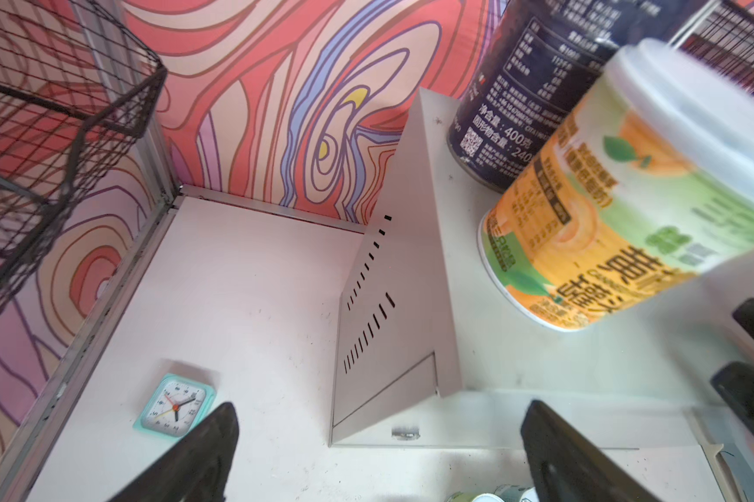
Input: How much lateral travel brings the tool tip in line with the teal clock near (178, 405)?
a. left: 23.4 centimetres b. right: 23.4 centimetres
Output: a
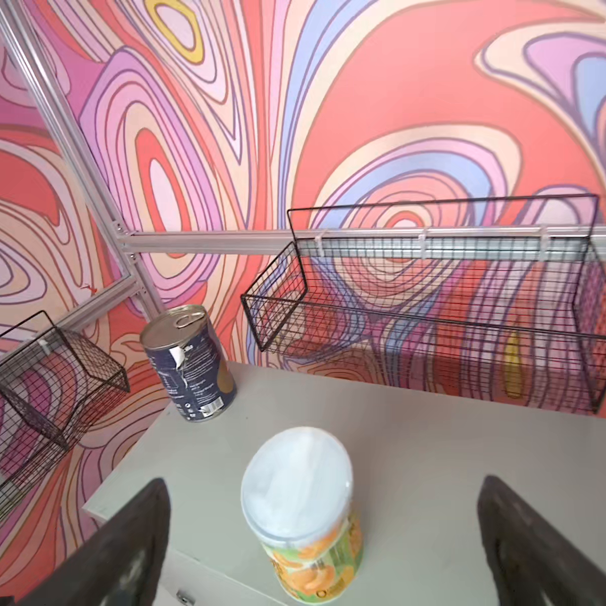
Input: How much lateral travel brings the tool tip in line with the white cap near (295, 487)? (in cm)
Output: left: 1.2 centimetres
